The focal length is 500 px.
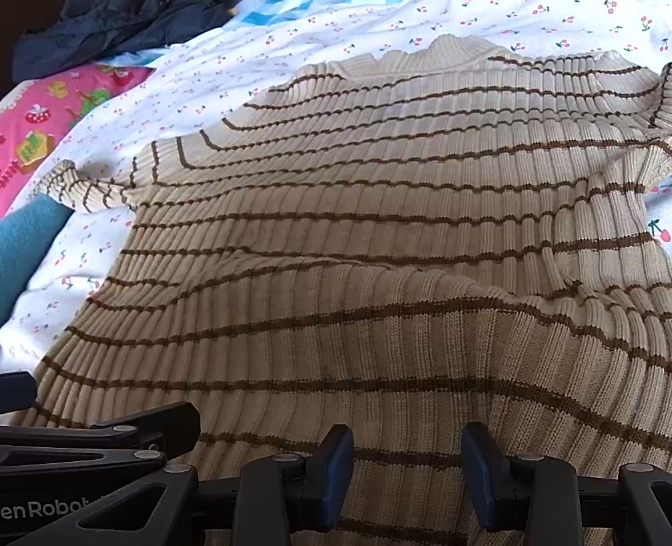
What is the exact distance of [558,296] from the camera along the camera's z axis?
190 mm

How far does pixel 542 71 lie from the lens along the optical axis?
32.5cm

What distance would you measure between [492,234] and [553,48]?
0.805 feet

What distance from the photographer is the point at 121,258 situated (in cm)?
34.7

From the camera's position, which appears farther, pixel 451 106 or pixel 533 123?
pixel 451 106

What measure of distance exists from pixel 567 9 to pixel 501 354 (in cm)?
42.4

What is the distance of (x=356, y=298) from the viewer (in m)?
0.191

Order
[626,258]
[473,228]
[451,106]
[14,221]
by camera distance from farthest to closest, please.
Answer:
[14,221] → [451,106] → [473,228] → [626,258]

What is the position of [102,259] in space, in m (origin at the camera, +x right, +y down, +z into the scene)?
(-0.191, -0.014, 0.375)

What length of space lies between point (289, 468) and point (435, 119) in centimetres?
28.6

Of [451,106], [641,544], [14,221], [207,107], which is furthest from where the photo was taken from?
[207,107]

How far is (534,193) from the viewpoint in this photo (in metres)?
0.244

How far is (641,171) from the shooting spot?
0.201m

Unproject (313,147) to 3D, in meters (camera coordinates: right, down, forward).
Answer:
(-0.018, -0.093, 0.363)

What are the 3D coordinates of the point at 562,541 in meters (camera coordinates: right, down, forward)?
(0.031, 0.038, 0.058)

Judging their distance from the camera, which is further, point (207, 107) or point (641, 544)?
point (207, 107)

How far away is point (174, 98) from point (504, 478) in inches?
27.12

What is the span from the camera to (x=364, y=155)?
1.048 ft

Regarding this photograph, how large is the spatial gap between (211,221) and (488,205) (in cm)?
18.4

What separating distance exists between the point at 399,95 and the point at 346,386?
0.847 ft

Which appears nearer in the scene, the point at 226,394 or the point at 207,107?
the point at 226,394

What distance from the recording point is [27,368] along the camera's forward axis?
0.328m

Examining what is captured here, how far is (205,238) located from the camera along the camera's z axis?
0.324m
